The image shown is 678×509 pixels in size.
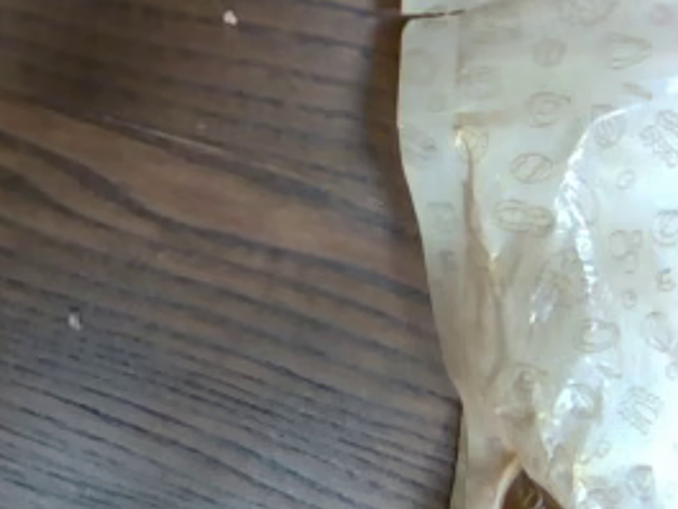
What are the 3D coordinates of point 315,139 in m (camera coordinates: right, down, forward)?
(-0.005, -0.020, 0.151)

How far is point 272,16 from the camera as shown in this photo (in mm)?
144

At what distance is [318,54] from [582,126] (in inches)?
1.77

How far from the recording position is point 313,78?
148 millimetres

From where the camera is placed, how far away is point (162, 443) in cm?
16.7

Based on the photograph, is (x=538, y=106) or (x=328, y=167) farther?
(x=328, y=167)

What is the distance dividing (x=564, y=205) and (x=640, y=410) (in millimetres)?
34

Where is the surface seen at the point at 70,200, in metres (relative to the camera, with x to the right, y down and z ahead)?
(-0.050, -0.010, 0.151)

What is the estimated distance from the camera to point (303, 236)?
156mm

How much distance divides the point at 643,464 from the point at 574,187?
4.5 cm

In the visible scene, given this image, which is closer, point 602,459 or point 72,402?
point 602,459

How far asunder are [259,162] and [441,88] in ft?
0.11

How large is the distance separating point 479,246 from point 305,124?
0.04 m

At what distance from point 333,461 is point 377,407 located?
0.01 meters

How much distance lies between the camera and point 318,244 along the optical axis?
156 millimetres

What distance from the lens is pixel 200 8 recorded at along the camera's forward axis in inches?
5.64

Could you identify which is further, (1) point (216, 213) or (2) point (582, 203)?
(1) point (216, 213)

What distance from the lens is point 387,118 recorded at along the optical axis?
150mm

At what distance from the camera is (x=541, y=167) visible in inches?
5.03

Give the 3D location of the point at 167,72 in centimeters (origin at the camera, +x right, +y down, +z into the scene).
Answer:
(-3.0, -3.2, 14.6)

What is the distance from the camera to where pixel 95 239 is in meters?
0.15
